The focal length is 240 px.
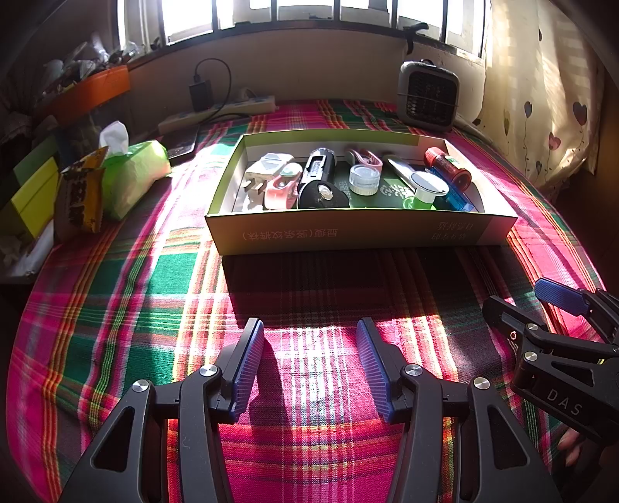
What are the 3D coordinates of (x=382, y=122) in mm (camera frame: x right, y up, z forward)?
(130, 247, 352)

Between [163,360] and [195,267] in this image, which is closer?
[163,360]

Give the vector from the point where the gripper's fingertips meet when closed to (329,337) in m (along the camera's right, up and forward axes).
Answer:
(0.011, -0.005, -0.008)

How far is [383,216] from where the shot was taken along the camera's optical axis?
0.14 m

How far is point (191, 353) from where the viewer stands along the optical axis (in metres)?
0.12

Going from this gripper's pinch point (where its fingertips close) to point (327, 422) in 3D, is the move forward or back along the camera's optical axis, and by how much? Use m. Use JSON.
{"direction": "back", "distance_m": 0.037}

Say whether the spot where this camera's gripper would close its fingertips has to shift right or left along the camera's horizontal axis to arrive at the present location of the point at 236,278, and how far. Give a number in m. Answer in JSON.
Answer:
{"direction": "left", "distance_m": 0.046}

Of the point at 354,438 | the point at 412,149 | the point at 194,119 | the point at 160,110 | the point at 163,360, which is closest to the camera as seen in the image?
the point at 354,438

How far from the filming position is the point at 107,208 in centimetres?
18.7

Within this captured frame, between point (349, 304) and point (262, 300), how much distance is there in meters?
0.05

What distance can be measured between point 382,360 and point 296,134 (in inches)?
9.06

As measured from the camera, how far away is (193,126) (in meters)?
0.35

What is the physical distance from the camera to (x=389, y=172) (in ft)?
0.75

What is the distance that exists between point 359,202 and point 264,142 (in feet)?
0.41

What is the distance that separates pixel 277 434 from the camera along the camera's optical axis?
9.0 cm

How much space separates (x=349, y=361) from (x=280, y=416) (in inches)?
1.75

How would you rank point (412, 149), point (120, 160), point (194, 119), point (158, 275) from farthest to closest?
point (194, 119)
point (412, 149)
point (120, 160)
point (158, 275)

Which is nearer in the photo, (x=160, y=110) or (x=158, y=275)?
(x=158, y=275)

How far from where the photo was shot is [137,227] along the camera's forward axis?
187 millimetres

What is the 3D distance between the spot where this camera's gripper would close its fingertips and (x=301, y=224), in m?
0.06

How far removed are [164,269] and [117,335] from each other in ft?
0.20

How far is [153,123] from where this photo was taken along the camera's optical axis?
441 millimetres

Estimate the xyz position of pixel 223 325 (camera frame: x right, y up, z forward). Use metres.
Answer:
(-0.049, -0.035, 0.127)

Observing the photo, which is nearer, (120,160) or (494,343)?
(494,343)

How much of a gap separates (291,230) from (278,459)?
0.13 meters

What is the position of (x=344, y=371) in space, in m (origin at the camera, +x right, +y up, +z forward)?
(0.018, -0.054, 0.111)

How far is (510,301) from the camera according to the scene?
5.10 inches
